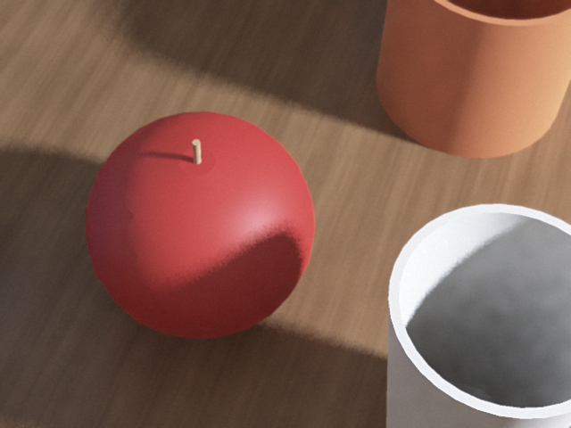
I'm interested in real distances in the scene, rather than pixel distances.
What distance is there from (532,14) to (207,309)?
0.722ft

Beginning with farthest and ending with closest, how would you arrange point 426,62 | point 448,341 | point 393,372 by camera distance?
1. point 426,62
2. point 448,341
3. point 393,372

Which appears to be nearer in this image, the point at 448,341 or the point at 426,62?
the point at 448,341

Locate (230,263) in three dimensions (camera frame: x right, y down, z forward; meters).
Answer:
(-0.018, 0.016, 0.352)

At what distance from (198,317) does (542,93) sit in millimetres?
172

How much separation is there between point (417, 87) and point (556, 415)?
187 mm

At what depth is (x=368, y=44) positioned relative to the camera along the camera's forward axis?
495 mm

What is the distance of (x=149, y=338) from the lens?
0.405 metres

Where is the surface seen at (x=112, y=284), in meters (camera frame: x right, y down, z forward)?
(-0.059, 0.024, 0.367)

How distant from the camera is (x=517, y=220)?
32.4 centimetres

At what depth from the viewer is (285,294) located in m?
0.377

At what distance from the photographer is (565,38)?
40.8 cm

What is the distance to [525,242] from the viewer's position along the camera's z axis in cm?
33.0

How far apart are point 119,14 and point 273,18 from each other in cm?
7.1

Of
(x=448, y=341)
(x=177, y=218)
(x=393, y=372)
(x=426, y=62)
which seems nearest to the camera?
(x=393, y=372)

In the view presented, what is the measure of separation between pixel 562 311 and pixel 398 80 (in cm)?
14.7

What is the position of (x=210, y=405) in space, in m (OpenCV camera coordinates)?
(-0.027, 0.070, 0.390)

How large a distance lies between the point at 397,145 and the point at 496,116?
0.046 metres

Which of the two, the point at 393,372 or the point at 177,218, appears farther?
the point at 177,218

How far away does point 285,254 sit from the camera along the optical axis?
364 millimetres

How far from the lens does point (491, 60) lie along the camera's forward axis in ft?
1.342

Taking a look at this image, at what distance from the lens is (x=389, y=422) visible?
35.9 centimetres

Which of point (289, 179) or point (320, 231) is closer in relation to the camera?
point (289, 179)
